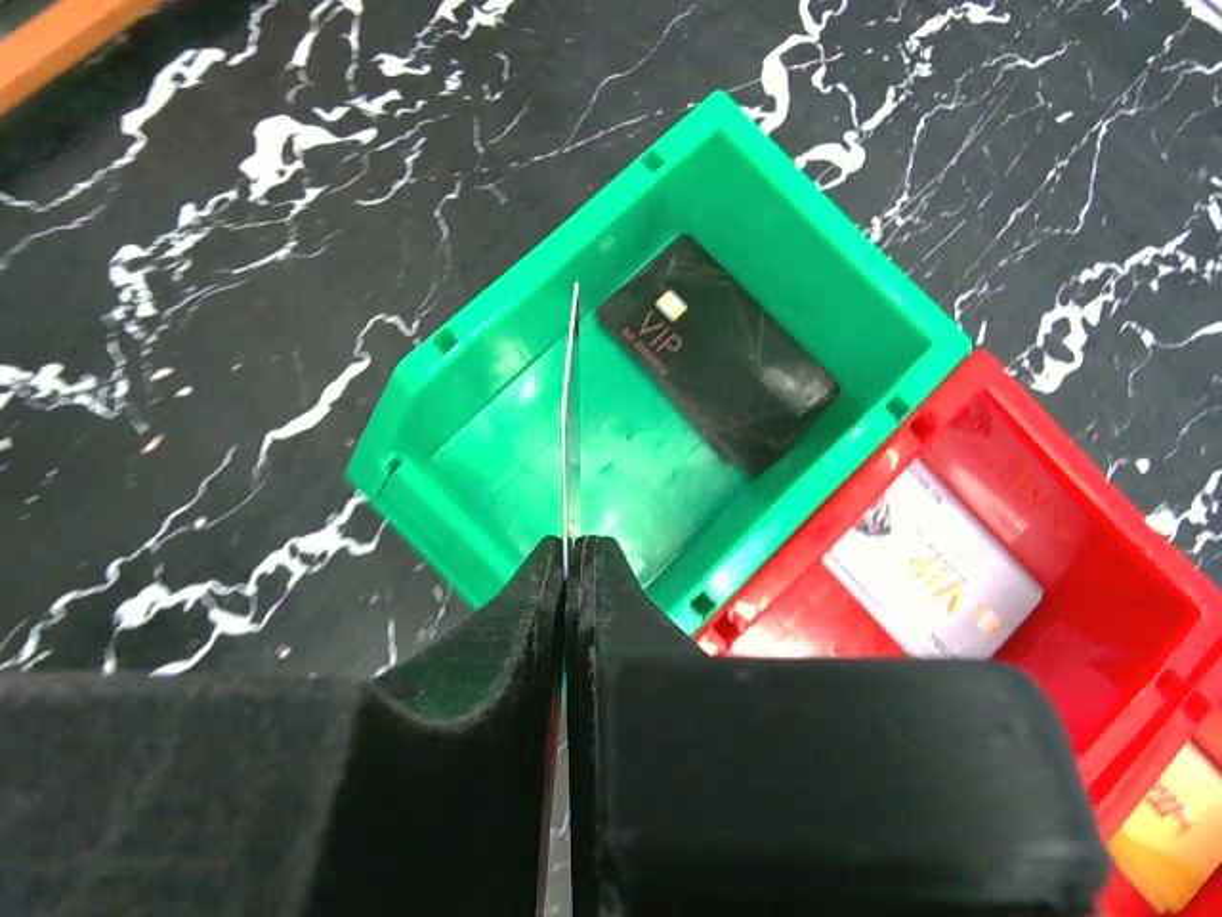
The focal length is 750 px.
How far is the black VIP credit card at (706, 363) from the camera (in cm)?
31.5
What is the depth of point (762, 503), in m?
0.251
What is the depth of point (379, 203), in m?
0.314
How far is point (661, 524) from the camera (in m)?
0.304
